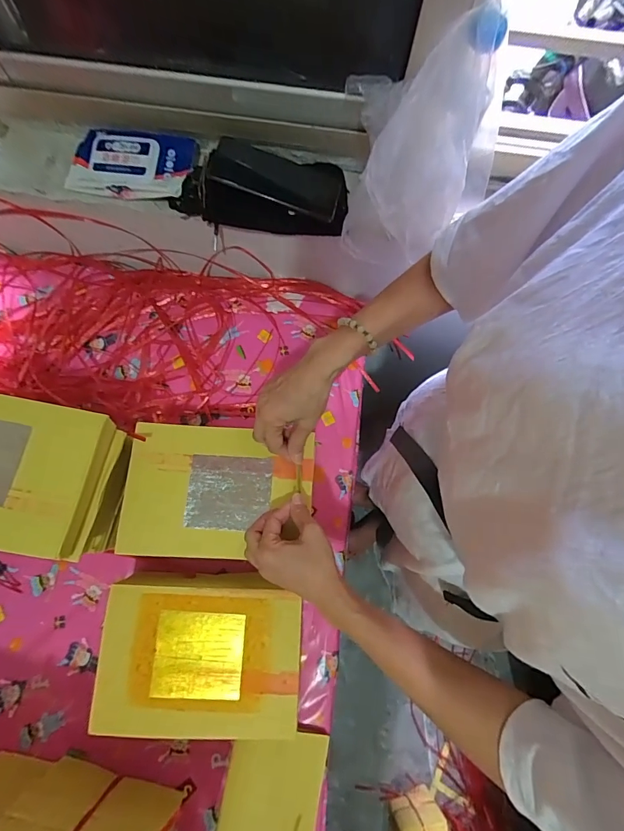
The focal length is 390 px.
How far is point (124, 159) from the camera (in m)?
0.531
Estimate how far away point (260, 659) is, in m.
0.455
